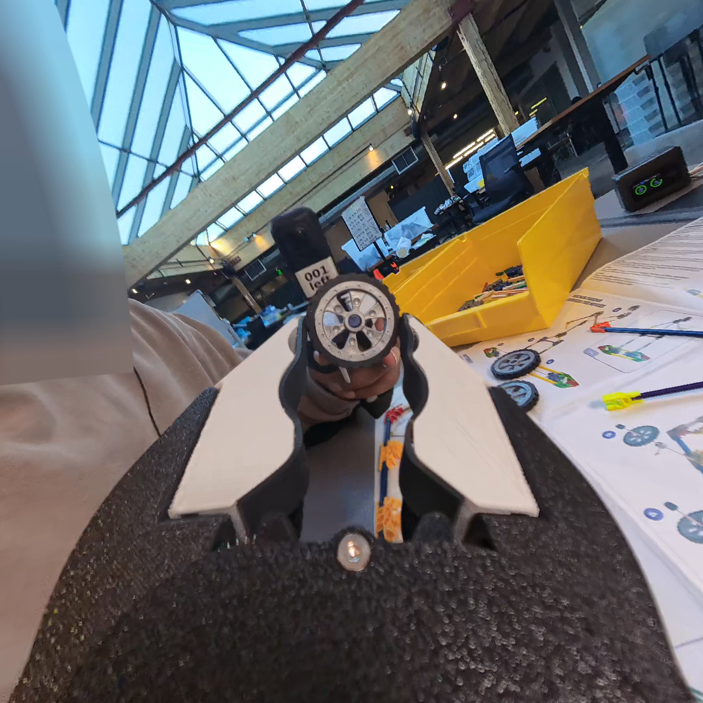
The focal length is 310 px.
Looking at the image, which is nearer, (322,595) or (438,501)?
(322,595)

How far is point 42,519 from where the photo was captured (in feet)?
0.592

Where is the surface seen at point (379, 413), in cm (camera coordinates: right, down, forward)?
(2.8, 6.2, 30.7)

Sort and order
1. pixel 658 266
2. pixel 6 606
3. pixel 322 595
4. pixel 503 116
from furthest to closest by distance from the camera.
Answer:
1. pixel 503 116
2. pixel 658 266
3. pixel 6 606
4. pixel 322 595

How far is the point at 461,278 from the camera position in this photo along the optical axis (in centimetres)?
56.9

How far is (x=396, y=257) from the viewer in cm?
279.5

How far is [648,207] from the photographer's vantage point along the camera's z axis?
464 millimetres

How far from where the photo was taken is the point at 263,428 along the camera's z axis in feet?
0.260

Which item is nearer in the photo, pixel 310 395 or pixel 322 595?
pixel 322 595

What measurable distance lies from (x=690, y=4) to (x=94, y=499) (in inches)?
238.81

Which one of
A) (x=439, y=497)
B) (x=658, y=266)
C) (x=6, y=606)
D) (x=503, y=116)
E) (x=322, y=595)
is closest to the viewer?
(x=322, y=595)

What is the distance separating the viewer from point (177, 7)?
171.74 inches

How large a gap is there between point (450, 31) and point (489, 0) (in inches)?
27.37

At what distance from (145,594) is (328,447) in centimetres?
36.0

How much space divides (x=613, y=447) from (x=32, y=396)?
0.372m

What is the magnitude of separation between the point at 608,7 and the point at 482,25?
5.208 feet

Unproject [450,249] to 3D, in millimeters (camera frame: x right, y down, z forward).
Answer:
(184, -186, 572)

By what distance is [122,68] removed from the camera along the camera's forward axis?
443.2 cm

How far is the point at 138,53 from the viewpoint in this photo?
446.4cm

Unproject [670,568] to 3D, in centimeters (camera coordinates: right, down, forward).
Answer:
(13.0, 8.8, 12.5)

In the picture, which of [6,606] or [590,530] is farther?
[6,606]

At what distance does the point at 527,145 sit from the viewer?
2.934 m

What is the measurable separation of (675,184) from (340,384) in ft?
1.913
